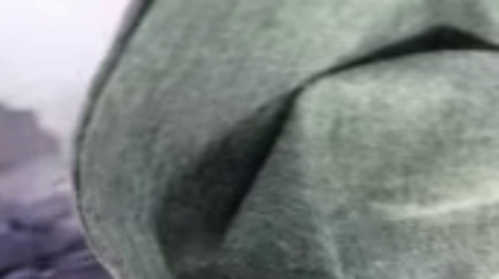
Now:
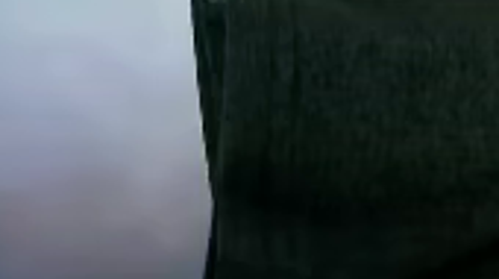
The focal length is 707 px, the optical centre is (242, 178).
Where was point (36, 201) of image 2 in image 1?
out of view
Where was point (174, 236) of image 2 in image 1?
out of view
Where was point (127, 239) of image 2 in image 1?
out of view
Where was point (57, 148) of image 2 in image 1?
out of view
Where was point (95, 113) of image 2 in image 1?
out of view
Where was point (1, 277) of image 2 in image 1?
out of view
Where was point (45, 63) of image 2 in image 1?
out of view
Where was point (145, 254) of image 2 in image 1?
out of view
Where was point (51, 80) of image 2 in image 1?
out of view
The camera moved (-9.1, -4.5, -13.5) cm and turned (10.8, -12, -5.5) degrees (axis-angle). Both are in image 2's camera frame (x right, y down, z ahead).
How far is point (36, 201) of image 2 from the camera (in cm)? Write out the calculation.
Match in image 1: out of view, so can't triangulate
Depth ≈ 23.6 cm
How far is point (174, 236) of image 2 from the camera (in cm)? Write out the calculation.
Match in image 1: out of view, so can't triangulate
Depth ≈ 25.3 cm
